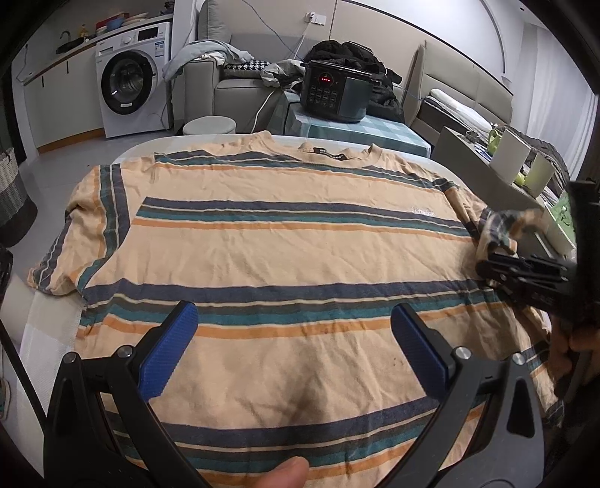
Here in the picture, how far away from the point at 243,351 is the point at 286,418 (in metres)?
0.061

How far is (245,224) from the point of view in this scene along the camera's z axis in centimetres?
24.8

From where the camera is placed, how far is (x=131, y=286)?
0.567 ft

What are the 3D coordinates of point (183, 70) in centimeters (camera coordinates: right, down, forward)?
(-71.8, -107.7, 108.1)

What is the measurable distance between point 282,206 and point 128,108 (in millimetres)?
1945

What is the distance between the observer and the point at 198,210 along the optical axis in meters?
0.253

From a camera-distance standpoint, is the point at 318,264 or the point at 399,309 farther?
the point at 318,264

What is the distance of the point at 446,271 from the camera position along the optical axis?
24.3 cm

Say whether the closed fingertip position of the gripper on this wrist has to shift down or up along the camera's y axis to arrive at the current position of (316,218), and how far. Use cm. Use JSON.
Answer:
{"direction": "up", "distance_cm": 5.7}

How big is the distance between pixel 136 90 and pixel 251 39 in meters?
1.050

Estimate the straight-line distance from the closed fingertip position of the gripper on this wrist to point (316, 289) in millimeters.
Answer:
80

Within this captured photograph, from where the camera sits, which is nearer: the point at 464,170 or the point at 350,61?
the point at 464,170

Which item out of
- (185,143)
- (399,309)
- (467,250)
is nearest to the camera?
(399,309)

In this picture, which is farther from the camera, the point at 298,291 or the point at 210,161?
the point at 210,161

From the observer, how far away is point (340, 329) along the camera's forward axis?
0.599 ft

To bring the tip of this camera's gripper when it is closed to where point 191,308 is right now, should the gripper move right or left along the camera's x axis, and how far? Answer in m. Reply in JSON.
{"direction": "left", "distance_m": 0.050}

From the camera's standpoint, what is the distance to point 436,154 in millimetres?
759

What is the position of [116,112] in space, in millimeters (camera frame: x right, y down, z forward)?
(-1481, -1041, 1280)

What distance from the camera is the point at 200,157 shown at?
331 millimetres

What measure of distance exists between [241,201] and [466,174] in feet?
2.299

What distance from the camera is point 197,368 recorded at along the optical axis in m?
0.141

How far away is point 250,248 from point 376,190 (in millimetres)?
220

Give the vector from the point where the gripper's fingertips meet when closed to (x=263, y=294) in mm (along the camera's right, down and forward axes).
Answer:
(-27, 15, 66)

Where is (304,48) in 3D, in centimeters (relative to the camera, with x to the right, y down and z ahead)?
(8.8, -165.9, 153.2)

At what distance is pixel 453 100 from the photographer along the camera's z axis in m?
1.652

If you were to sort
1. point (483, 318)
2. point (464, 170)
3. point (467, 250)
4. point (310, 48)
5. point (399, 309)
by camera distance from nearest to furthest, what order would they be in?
point (399, 309), point (483, 318), point (467, 250), point (464, 170), point (310, 48)

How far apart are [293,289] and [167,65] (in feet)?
5.844
